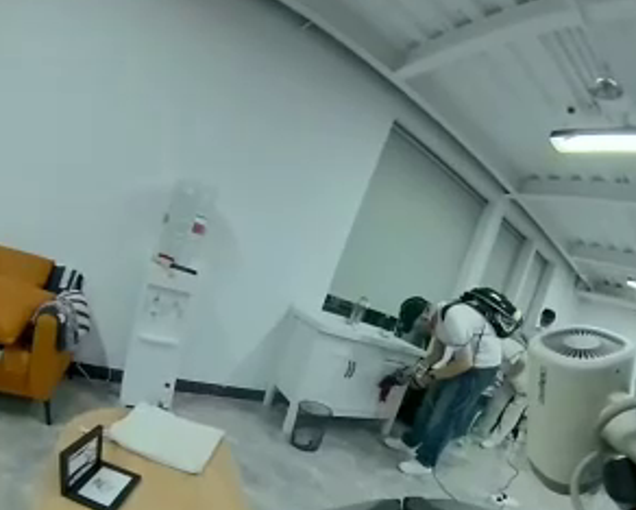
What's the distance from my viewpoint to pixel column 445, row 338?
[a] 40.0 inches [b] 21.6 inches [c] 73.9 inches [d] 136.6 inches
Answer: c
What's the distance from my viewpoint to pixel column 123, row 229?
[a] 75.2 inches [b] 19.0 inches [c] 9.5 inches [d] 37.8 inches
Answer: a
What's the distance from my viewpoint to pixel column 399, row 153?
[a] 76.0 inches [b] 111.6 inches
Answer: b
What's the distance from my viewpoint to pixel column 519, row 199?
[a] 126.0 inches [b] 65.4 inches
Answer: a
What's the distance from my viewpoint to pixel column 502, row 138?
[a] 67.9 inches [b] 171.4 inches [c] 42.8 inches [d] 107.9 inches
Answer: d
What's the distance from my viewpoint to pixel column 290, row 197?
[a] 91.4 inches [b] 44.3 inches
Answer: a
